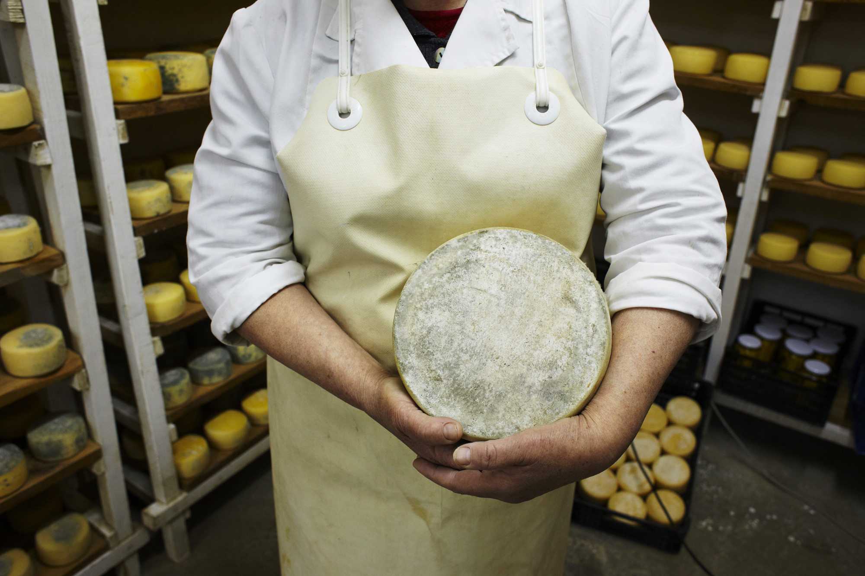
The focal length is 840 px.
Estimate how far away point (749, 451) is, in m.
2.39
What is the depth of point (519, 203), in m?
1.00
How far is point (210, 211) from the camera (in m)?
1.06
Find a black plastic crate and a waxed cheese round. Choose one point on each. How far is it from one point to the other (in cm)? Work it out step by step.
Black plastic crate: at (650, 526), depth ≈ 202.1 cm
Waxed cheese round: at (501, 332), depth ≈ 97.6 cm
Gap across the image ≈ 68.5 cm
Depth gap = 202.1 - 97.6 = 104.5 cm
Straight-line distance = √(gap across the image² + depth gap²) = √(68.5² + 104.5²) = 124.9 cm
